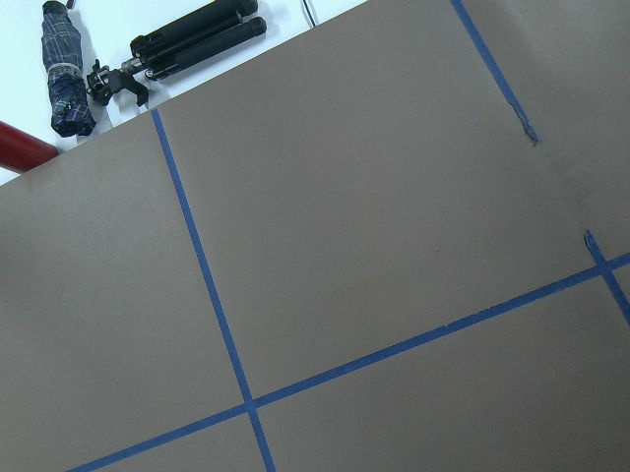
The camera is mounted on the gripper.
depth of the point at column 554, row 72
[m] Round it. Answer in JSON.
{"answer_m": 0.50}
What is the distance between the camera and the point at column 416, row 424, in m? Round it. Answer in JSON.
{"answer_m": 0.47}
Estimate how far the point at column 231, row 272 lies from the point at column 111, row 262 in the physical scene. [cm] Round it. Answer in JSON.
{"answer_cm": 16}
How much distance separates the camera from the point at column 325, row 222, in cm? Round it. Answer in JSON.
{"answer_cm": 53}
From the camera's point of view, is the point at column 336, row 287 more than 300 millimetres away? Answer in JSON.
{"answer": true}
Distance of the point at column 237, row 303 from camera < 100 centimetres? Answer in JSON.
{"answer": true}
